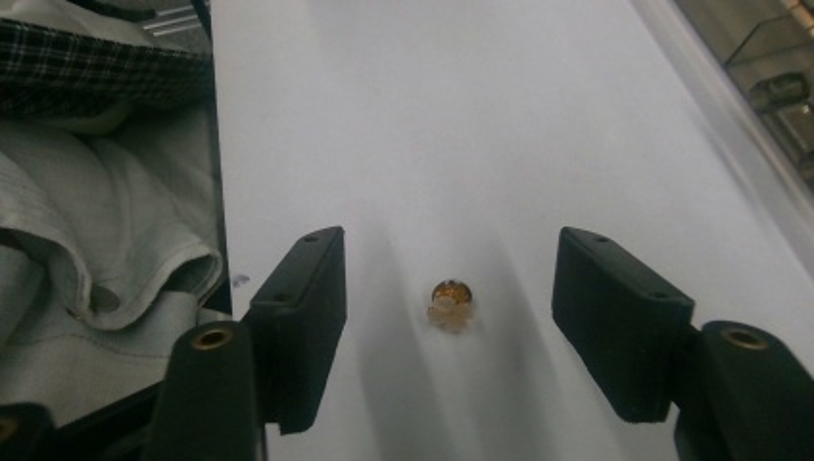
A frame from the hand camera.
Does the bead located at x=452, y=304 measure less than 0.9 inches from side to side?
a. Yes
b. No
=> a. Yes
Hey, which is nearer the camera, the bead located at x=452, y=304 or the checked sleeve located at x=87, y=58?
a. the checked sleeve
b. the bead
=> b. the bead
